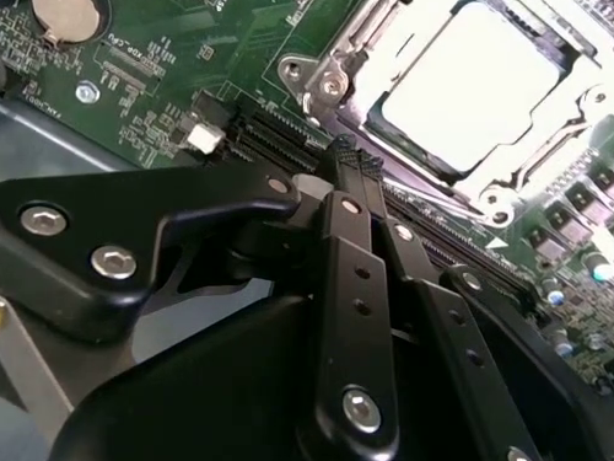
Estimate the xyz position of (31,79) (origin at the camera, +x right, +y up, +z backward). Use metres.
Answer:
(-0.092, 0.051, -0.160)

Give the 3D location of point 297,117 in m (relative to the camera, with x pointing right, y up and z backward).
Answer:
(-0.003, 0.038, -0.163)

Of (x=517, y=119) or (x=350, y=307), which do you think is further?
(x=517, y=119)

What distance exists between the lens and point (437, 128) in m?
0.15

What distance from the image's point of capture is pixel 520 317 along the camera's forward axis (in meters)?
0.11

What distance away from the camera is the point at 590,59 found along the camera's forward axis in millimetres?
141

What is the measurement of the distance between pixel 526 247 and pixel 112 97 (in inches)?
6.37

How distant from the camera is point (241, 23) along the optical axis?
14.7 cm

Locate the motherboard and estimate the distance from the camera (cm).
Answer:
(162,38), 15.0 cm

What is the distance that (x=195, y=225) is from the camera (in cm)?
9.3

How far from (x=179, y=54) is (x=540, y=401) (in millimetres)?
137

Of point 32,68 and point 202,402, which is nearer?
point 202,402

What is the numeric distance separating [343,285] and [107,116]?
0.12m

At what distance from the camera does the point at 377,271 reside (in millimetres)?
97

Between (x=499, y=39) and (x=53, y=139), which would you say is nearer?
(x=499, y=39)

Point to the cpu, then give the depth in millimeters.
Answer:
(478, 80), 145 millimeters

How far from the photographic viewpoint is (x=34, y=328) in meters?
0.07

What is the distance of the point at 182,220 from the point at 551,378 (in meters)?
0.08

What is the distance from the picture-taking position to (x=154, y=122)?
16.7 cm
